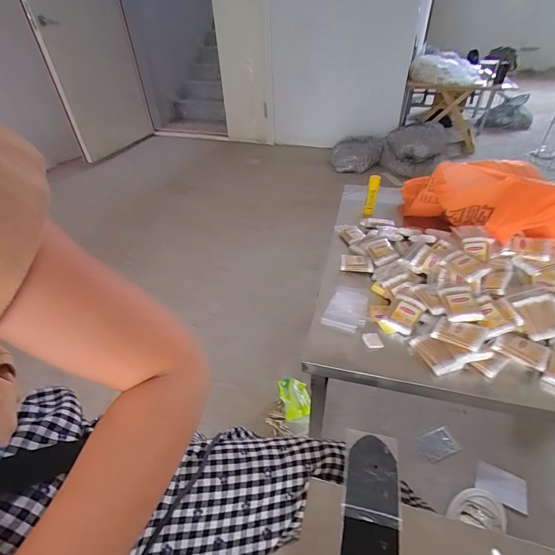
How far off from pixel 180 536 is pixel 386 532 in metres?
0.228

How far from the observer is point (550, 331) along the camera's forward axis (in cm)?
54.1

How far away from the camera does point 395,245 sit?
0.807 metres

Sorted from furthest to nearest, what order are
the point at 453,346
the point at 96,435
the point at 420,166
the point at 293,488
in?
the point at 420,166 → the point at 453,346 → the point at 293,488 → the point at 96,435

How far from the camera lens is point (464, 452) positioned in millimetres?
877

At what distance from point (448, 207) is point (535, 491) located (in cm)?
75.2

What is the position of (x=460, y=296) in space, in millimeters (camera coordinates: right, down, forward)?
(338, 34, 585)

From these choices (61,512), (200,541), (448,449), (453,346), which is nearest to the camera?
(61,512)

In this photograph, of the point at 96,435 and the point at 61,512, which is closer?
the point at 61,512

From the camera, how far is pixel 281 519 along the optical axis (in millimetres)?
385

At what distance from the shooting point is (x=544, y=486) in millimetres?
799

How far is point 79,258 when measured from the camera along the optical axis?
0.200 m

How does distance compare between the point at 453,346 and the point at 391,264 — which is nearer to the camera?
the point at 453,346

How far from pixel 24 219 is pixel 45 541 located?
17.0cm

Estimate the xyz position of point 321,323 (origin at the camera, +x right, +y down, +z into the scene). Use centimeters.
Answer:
(8.6, 9.0, 62.1)

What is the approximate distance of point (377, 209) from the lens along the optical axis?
1100mm

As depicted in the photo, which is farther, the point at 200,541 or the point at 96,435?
the point at 200,541

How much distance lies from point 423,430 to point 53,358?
3.336ft

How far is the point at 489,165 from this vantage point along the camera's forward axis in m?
0.701

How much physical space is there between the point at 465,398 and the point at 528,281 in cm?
26.9

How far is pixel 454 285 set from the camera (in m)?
0.626

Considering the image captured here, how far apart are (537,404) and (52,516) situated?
61.5 cm

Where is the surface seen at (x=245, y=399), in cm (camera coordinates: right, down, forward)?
(-10.5, 39.8, 103.3)
